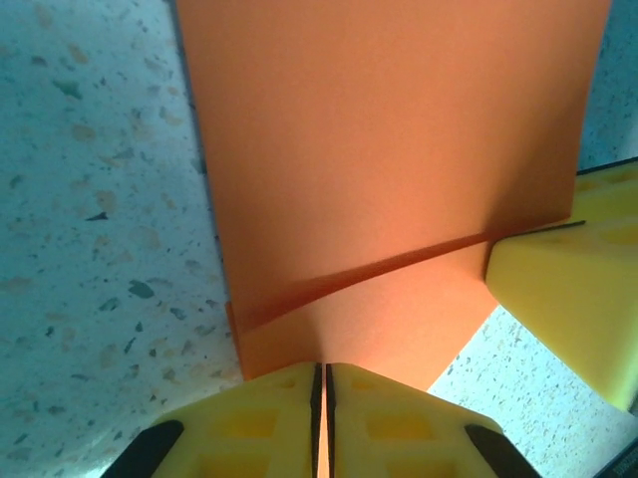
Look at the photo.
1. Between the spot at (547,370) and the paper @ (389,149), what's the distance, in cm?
about 16.7 cm
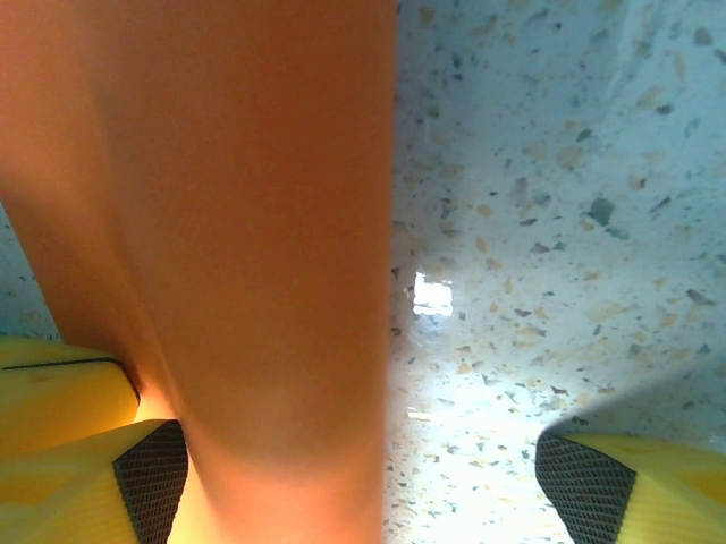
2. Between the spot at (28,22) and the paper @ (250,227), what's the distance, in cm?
about 4.6 cm
